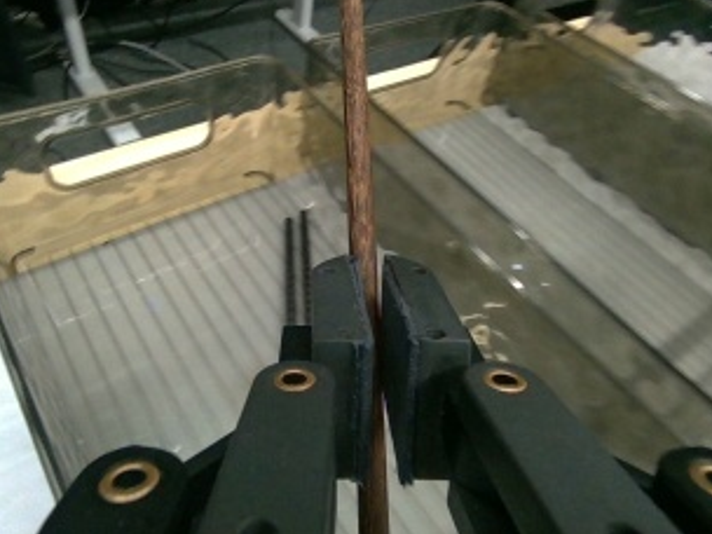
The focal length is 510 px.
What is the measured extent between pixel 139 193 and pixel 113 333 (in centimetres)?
7.6

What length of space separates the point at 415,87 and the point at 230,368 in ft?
0.769

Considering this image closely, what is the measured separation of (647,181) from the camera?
0.320 m

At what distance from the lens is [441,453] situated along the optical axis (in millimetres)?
81

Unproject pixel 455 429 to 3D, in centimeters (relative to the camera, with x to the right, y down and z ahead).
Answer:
(1.5, 2.4, 7.6)

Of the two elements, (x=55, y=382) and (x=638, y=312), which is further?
(x=638, y=312)

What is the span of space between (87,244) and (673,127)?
1.069 ft

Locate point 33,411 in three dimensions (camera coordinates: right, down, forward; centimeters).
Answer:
(-8.4, 3.8, 12.6)

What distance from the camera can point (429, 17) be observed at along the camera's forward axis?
32.0 centimetres

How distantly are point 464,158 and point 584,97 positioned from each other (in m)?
0.081

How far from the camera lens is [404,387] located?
81 mm

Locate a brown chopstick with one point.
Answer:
[359,162]

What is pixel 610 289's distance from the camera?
295 mm

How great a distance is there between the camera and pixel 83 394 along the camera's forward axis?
206mm

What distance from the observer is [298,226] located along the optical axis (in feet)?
0.926

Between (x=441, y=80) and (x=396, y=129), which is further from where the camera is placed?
(x=441, y=80)

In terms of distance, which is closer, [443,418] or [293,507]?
[293,507]

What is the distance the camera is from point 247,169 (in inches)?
11.45
